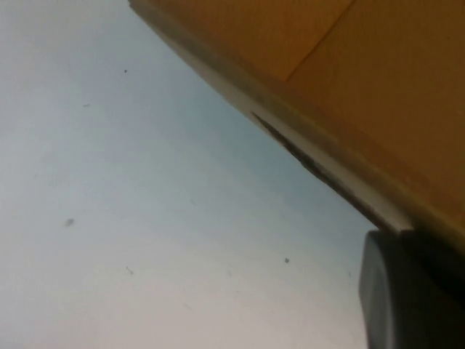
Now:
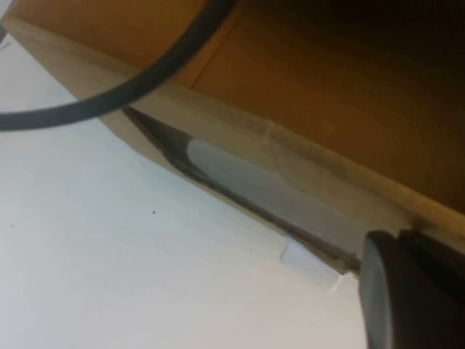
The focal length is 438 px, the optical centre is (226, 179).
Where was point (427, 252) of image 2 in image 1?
on the gripper
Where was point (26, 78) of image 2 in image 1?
out of view
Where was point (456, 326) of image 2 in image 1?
on the gripper
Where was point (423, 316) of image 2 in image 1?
on the gripper
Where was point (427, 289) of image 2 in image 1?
on the gripper
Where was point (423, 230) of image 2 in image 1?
on the gripper
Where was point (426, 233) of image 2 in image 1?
on the gripper
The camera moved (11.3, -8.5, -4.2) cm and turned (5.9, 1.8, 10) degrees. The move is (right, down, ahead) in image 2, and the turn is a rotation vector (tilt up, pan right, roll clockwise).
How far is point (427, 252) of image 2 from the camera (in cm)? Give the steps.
Match in image 1: it moves with the camera, so can't triangulate
Depth by eye ≈ 9.8 cm
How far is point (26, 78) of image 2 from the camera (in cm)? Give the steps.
Match in image 1: out of view, so can't triangulate
Depth by eye ≈ 60.8 cm
